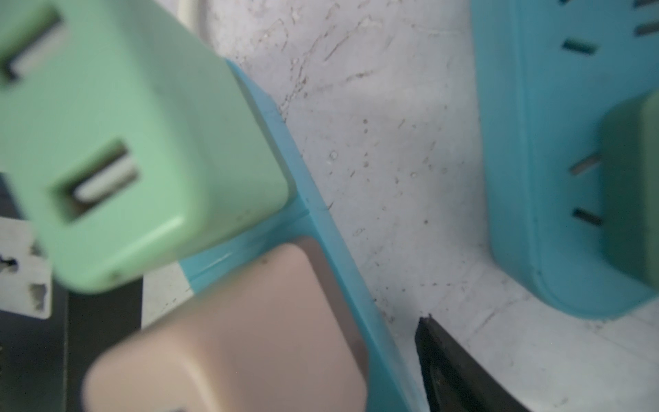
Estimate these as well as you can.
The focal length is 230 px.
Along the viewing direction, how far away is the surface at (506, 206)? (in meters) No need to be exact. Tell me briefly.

The z-distance from the camera to the surface at (506, 206) is 0.08m.

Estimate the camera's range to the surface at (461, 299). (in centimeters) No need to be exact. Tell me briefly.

Seen from the camera, the surface at (461, 299) lies at a depth of 10cm.

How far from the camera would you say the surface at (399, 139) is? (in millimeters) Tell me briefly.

The surface at (399, 139) lies at roughly 97mm from the camera.

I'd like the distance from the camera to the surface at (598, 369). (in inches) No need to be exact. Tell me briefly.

From the lens, the surface at (598, 369) is about 4in away.

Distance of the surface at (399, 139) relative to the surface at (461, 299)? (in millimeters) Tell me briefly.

The estimated distance from the surface at (399, 139) to the surface at (461, 299) is 68mm.

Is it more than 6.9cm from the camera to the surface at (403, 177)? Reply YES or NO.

YES

